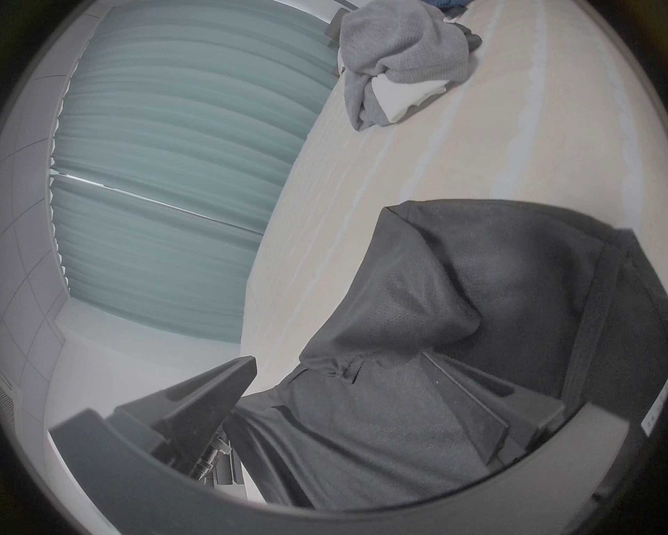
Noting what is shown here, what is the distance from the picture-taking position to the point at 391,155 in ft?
0.57

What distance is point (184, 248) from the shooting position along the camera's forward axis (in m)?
1.23

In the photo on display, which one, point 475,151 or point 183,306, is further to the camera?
point 183,306

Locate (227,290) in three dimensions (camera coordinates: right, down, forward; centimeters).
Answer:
(-103.0, 21.9, 159.0)

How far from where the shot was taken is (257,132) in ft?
3.13

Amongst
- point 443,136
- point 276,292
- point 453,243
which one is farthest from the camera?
point 276,292

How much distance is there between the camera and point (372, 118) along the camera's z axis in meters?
0.21

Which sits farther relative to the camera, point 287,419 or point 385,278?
point 287,419

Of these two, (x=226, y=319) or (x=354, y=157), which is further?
(x=226, y=319)

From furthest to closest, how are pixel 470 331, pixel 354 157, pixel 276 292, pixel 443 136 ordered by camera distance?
pixel 276 292 → pixel 354 157 → pixel 443 136 → pixel 470 331

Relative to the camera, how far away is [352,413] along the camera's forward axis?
0.400ft

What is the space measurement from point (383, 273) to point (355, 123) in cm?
27.9

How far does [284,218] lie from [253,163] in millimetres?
799

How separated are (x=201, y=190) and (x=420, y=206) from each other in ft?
4.77

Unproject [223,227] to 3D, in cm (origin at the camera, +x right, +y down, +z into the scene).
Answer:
(-85.3, -31.6, 124.8)

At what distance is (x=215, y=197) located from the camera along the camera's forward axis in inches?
43.63

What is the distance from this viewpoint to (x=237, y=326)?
6.289 feet

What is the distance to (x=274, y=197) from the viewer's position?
1246 mm

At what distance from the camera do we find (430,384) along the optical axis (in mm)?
85

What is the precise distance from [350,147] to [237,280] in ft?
5.29

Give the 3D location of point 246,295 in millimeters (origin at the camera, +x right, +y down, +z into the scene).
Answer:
(-579, 182, 1119)

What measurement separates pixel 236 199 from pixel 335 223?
48.87 inches

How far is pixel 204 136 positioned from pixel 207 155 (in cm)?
13.1
